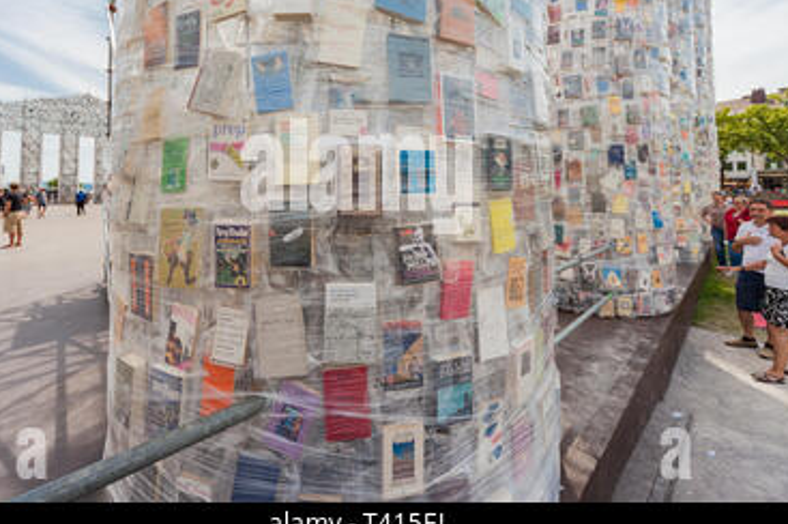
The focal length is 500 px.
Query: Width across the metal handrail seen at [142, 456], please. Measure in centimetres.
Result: 4.7 cm
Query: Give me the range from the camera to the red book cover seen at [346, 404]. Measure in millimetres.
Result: 1447 mm
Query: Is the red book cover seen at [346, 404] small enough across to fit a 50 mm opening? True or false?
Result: False
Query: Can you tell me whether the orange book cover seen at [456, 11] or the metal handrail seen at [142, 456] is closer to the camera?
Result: The metal handrail
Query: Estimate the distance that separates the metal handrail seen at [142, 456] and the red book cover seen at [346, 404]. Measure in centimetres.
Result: 55.0 cm
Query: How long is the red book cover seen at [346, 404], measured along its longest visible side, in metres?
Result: 0.201 m
